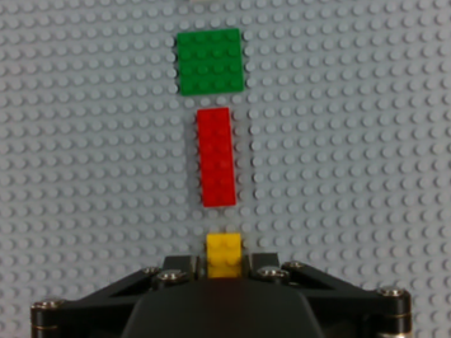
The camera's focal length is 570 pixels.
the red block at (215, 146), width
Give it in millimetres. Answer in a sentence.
The red block at (215, 146) has a width of 16 millimetres.

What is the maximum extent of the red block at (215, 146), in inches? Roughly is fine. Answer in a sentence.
The length of the red block at (215, 146) is about 2 inches.

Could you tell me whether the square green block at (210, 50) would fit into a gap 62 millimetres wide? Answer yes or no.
yes

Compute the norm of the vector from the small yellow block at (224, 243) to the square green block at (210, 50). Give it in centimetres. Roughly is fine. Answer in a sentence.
The straight-line distance between the small yellow block at (224, 243) and the square green block at (210, 50) is 9 centimetres.

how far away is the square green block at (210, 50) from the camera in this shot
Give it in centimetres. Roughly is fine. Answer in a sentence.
The depth of the square green block at (210, 50) is 29 centimetres.

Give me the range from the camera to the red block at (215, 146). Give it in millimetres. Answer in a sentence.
The red block at (215, 146) appears at a camera distance of 277 millimetres.

